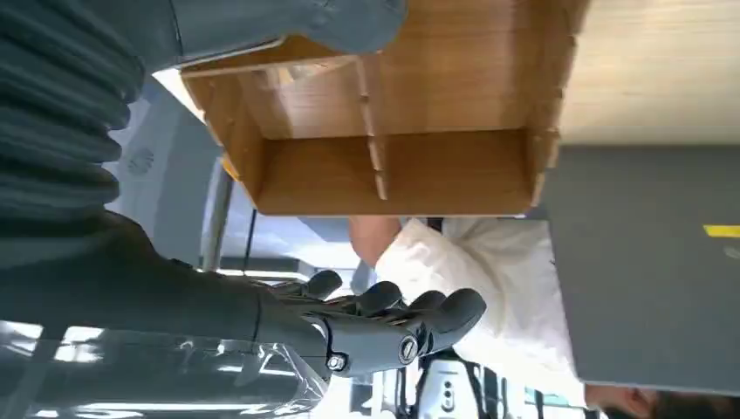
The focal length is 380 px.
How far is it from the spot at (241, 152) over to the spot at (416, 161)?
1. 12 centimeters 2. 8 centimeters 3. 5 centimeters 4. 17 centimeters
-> 1.
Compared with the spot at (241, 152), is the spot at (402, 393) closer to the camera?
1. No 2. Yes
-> 1.
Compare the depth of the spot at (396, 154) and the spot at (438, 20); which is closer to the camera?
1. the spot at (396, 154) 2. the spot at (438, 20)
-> 2.
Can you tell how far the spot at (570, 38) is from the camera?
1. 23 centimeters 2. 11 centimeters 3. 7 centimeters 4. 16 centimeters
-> 4.
